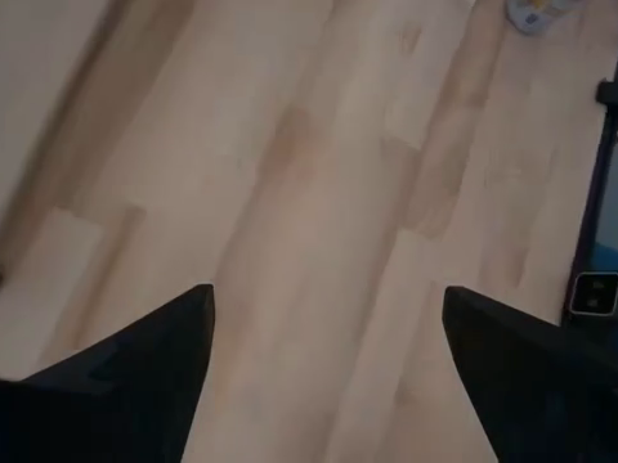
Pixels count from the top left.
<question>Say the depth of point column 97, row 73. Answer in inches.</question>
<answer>13.3</answer>
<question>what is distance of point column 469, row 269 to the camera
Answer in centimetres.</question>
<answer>40.8</answer>
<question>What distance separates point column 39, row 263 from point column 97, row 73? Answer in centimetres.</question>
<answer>15.9</answer>
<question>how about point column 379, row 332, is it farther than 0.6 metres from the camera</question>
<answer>no</answer>
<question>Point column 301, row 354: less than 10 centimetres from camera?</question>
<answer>no</answer>
